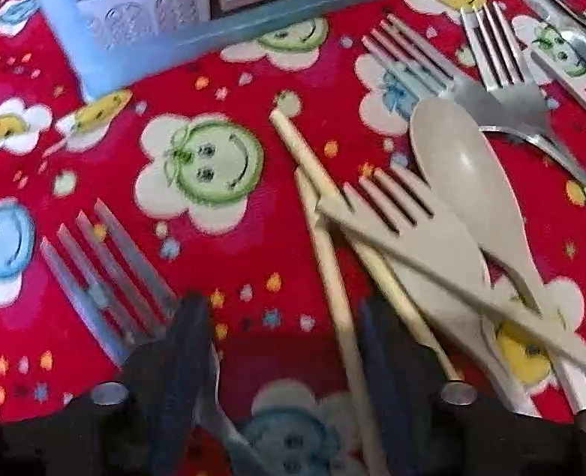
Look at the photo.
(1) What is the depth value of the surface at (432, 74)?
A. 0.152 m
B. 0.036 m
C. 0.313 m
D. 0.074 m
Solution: A.
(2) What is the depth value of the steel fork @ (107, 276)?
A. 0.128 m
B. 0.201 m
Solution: A.
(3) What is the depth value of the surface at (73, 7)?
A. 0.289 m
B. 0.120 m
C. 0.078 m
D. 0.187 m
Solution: B.
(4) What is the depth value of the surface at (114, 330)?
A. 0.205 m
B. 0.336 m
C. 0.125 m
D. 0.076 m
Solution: C.
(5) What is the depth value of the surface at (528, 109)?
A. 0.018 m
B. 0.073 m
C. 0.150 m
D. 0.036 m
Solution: C.
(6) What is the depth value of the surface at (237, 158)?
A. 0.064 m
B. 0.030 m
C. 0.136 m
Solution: C.
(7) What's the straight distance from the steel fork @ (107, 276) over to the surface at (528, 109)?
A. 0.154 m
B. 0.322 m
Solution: A.
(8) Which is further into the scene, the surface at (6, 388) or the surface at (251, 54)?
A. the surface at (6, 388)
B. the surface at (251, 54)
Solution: B.
